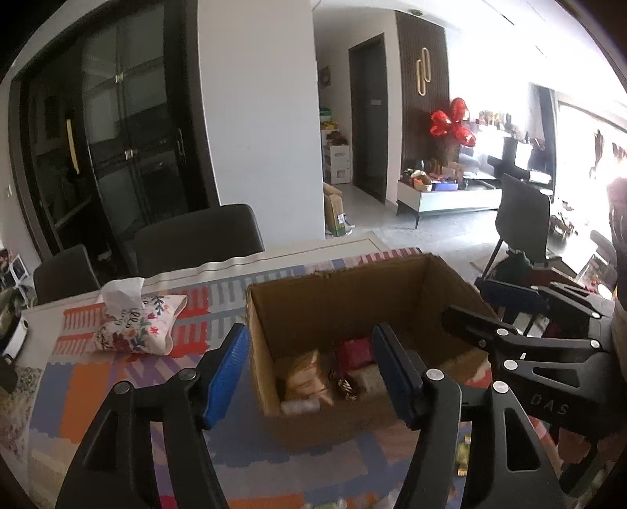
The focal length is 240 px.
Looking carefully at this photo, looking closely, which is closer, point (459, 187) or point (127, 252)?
point (127, 252)

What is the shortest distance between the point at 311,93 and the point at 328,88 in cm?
300.4

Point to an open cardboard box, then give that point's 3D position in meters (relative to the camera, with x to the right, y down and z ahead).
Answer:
(345, 298), at (0.041, 0.038, 0.282)

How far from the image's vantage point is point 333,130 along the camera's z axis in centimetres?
327.2

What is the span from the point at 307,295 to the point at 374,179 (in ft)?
9.96

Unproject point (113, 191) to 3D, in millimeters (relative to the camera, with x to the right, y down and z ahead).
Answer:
(-1180, -451, 1034)

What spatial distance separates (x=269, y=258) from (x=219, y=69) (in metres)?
1.02

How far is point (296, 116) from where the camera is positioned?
1.07 m

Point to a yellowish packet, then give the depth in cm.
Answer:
(302,372), 26.1 cm

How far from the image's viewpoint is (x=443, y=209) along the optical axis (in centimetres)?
210.9

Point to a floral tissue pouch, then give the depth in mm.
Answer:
(137, 325), 319 mm

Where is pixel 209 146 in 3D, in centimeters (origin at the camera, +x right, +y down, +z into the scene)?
(-50.5, -60.1, 102.2)

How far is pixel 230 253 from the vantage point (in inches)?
23.68

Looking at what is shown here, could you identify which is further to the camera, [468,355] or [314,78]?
[314,78]

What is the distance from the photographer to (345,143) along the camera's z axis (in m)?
3.20

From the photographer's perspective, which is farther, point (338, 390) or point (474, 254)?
point (474, 254)

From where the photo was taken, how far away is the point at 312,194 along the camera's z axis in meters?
1.35

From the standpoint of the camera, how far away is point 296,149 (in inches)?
46.17

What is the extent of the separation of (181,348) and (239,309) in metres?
0.13

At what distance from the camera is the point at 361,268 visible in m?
0.27
